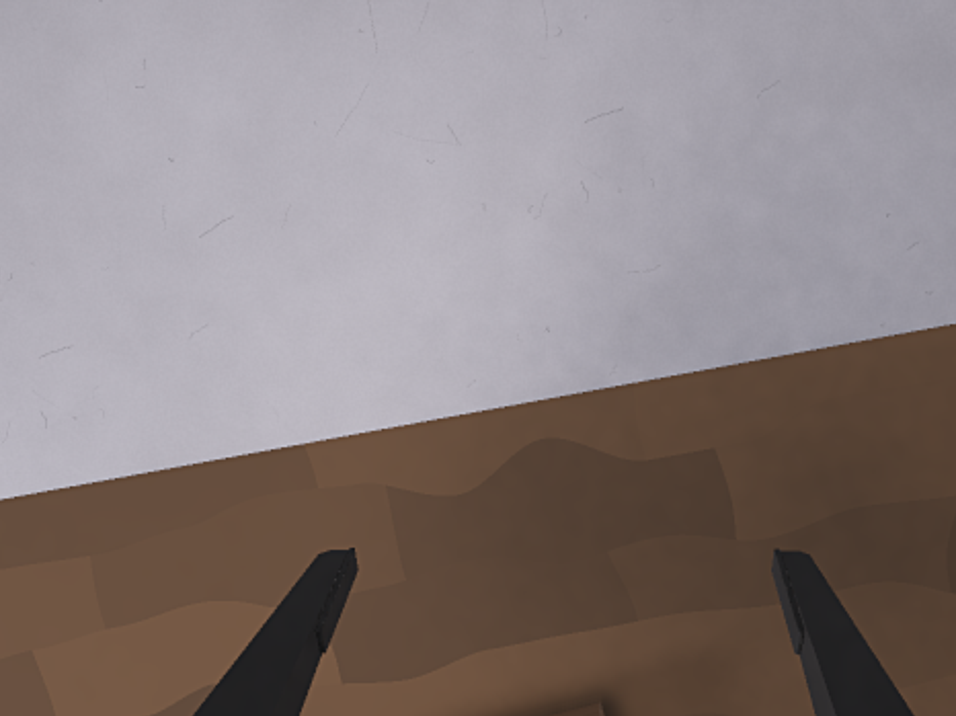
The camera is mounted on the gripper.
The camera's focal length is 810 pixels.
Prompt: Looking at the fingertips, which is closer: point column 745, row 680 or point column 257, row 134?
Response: point column 745, row 680

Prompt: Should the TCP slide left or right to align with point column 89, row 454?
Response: left

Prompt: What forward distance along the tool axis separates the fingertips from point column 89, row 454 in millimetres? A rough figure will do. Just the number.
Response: 75

